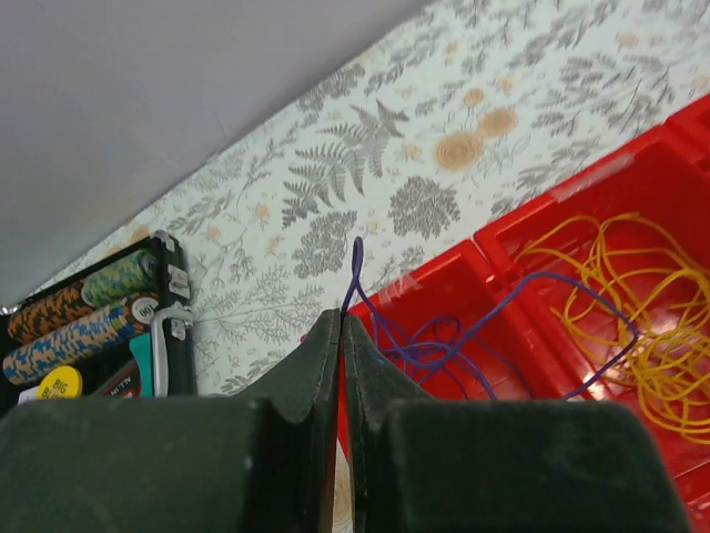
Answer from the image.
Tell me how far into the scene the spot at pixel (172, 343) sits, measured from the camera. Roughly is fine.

36 cm

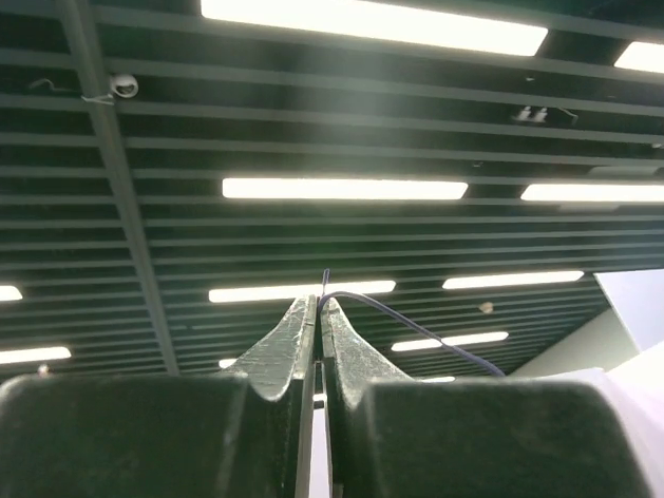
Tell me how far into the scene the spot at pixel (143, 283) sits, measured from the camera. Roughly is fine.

211 cm

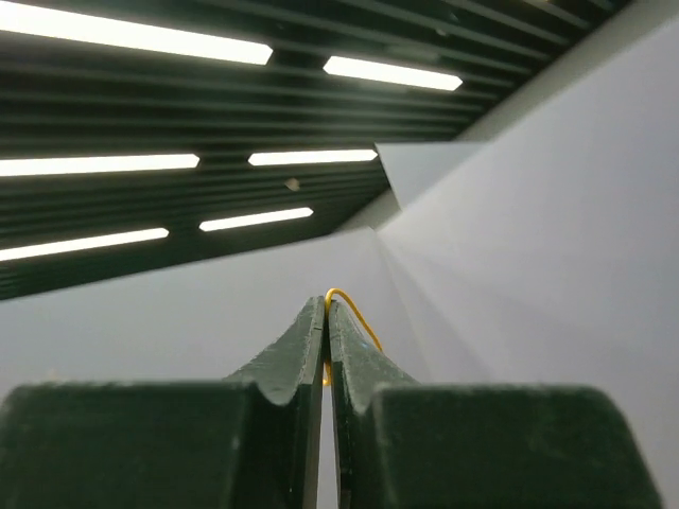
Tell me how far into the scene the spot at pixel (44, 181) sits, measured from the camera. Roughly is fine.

220 cm

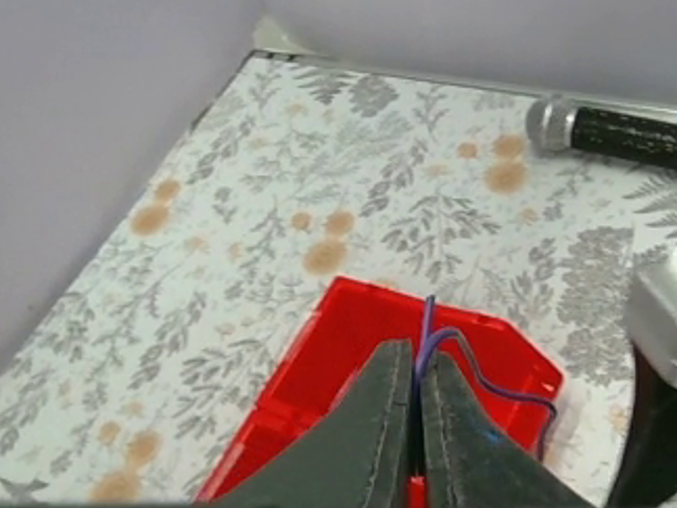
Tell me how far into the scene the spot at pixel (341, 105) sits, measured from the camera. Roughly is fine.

88 cm

